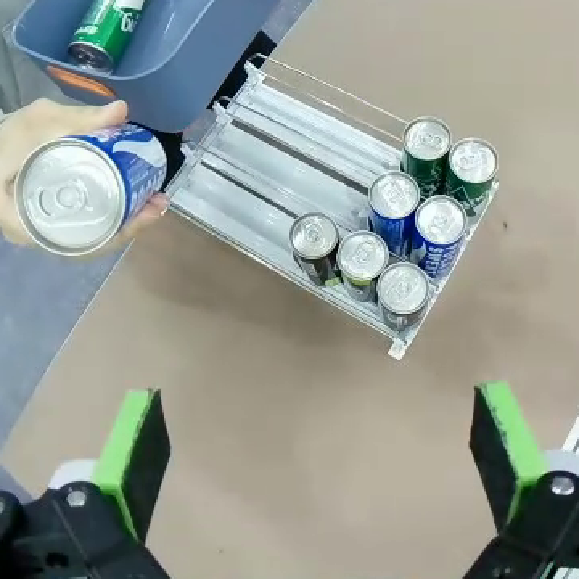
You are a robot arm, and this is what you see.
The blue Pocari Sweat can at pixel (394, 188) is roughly 0.043 metres across.
